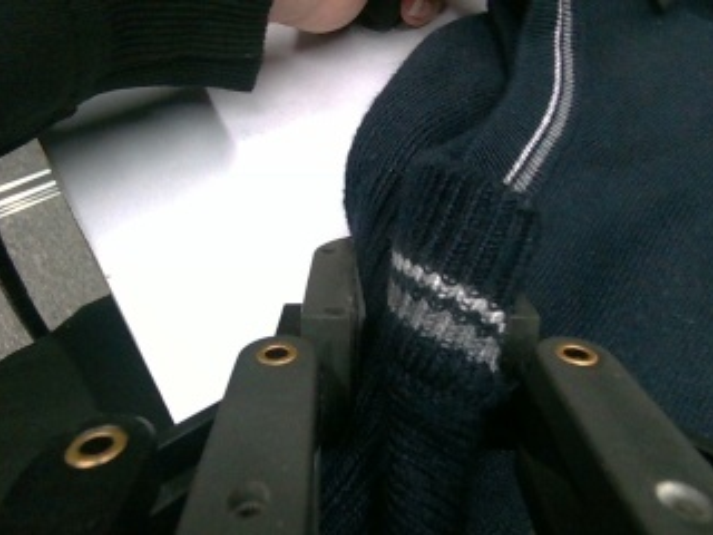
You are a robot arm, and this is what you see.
Query: Where along the depth axis is the spot at column 638, row 484, counting from the camera?
Options: 0.030 m | 0.082 m | 0.049 m
Result: 0.049 m
Query: Where along the depth axis is the spot at column 547, row 507, counting from the camera?
Options: 0.066 m | 0.046 m
Result: 0.066 m
Query: Where along the depth axis is the spot at column 689, row 261, counting from the camera?
Options: 0.138 m | 0.210 m
Result: 0.138 m
Query: Where along the depth axis is the spot at column 34, row 404, counting from the camera?
Options: 0.177 m | 0.438 m | 0.278 m
Result: 0.177 m
Query: Where along the depth axis is the spot at column 114, row 197, counting from the camera?
Options: 0.035 m | 0.157 m | 0.074 m | 0.334 m
Result: 0.157 m
